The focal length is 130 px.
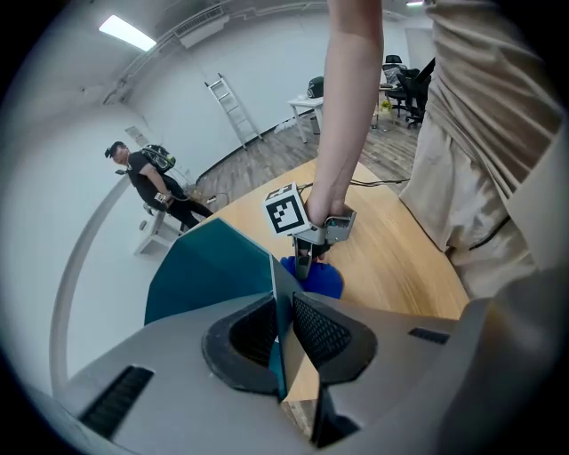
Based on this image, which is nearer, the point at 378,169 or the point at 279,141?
the point at 378,169

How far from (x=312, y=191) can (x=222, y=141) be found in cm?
394.9

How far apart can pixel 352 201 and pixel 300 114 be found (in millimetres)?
4135

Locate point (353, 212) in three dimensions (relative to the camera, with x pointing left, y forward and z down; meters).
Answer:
(-0.123, 0.231, -0.026)

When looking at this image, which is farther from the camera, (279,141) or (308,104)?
(279,141)

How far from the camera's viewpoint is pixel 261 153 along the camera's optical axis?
2711mm

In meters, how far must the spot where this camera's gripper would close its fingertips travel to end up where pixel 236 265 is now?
0.136

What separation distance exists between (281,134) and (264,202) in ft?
11.499

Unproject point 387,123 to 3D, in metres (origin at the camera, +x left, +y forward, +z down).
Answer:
(-1.963, 1.849, -2.026)

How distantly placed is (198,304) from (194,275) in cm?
5.6

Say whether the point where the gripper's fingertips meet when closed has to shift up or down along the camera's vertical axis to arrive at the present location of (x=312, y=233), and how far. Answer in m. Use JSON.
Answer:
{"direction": "up", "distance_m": 0.043}

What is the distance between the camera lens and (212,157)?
10.509 ft

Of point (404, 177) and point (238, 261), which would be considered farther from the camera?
point (404, 177)

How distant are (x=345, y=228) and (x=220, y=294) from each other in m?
0.261

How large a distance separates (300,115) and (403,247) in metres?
4.345

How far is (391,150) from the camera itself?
4.880 ft

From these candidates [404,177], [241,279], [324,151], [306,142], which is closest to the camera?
[324,151]

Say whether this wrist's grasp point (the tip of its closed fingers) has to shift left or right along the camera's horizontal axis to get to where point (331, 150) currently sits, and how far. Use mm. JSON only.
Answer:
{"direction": "right", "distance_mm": 60}

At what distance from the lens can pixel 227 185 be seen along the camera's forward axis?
2540 mm

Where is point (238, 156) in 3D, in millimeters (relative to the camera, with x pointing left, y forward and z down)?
(1210, 3120, -1805)

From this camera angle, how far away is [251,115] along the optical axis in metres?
2.796

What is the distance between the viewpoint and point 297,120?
2.054 m

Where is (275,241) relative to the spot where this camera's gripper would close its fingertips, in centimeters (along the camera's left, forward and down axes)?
(4.7, 37.3, -0.2)

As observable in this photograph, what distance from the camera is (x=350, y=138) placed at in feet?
0.536

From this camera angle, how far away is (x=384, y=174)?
134.7 centimetres

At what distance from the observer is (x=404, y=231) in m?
0.330

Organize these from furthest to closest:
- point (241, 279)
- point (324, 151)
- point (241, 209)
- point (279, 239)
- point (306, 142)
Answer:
1. point (306, 142)
2. point (241, 209)
3. point (279, 239)
4. point (241, 279)
5. point (324, 151)
